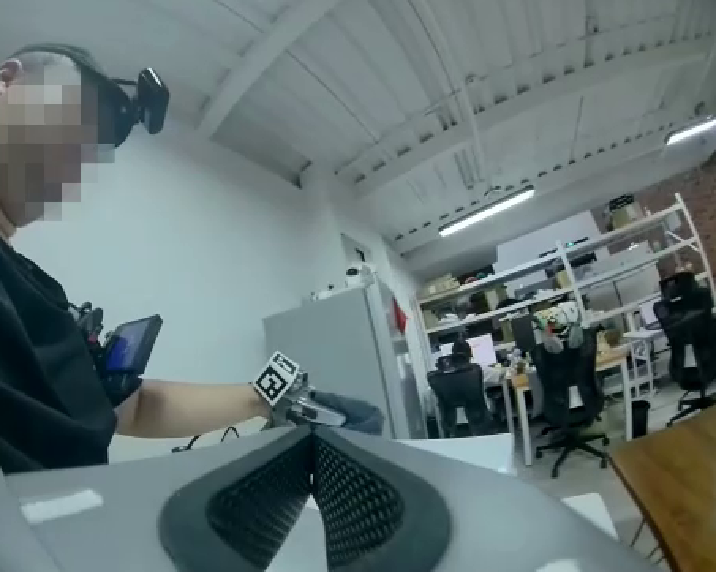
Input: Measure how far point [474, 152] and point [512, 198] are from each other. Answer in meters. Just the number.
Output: 0.61
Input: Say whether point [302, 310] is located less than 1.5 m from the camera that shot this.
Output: Yep.
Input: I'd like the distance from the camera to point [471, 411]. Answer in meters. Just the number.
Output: 1.73
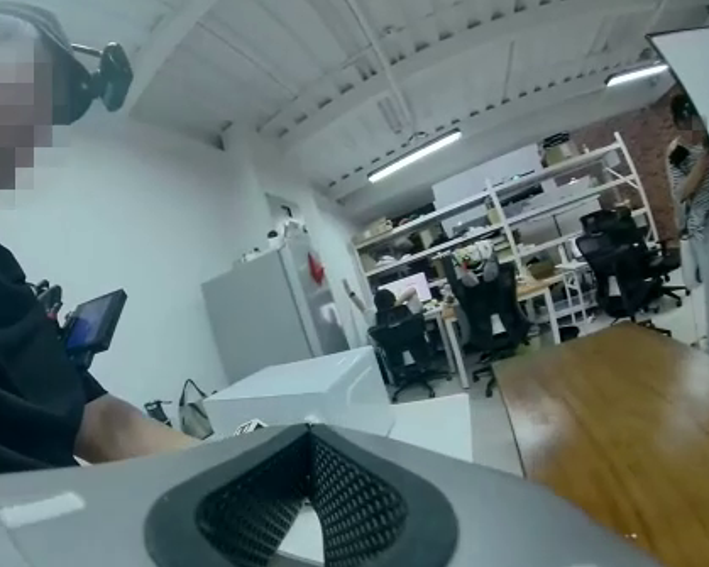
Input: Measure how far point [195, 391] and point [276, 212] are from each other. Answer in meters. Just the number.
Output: 1.35
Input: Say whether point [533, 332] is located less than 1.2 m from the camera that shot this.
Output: Nope.
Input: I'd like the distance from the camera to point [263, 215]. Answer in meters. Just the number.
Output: 1.73
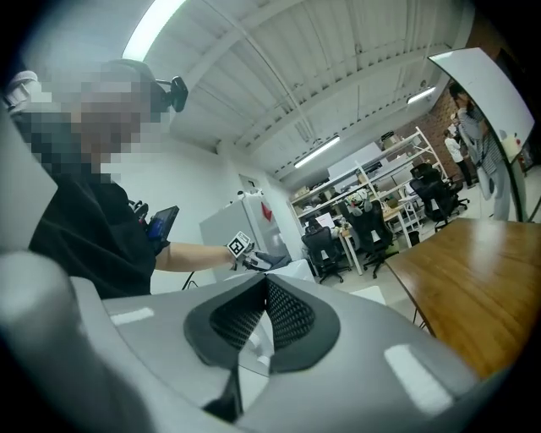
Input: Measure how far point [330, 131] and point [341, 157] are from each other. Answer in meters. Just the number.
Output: 0.80
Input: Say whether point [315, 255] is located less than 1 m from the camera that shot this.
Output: Nope.
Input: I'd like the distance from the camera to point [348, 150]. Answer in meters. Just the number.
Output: 2.83
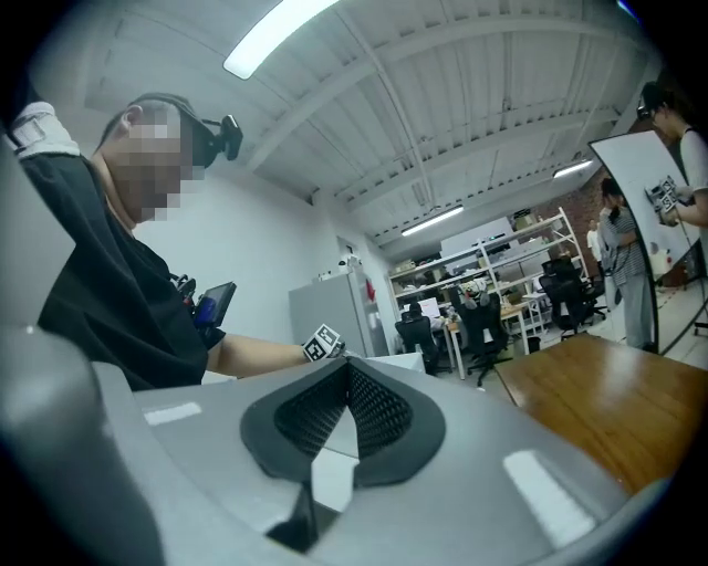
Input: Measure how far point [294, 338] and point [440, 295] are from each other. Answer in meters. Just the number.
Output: 2.85
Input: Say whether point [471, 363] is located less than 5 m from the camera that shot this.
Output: Yep.
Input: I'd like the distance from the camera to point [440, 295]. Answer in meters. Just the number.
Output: 3.07
